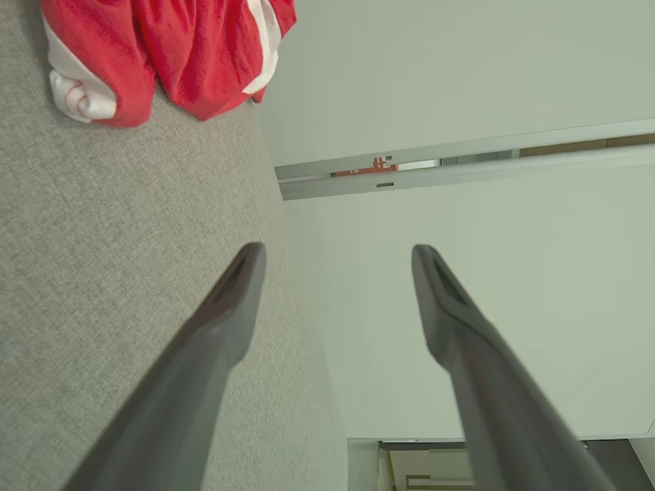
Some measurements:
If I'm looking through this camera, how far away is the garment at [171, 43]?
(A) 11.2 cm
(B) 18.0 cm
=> (B) 18.0 cm
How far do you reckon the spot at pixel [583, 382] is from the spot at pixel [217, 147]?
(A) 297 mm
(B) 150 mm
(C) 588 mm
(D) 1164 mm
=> (D) 1164 mm
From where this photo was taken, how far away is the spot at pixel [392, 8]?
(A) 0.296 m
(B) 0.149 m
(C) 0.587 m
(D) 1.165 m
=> (C) 0.587 m
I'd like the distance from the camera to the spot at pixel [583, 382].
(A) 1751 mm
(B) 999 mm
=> (B) 999 mm
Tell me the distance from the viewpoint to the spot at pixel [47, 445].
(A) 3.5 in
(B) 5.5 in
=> (B) 5.5 in
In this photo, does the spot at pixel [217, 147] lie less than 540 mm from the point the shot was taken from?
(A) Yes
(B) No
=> (A) Yes
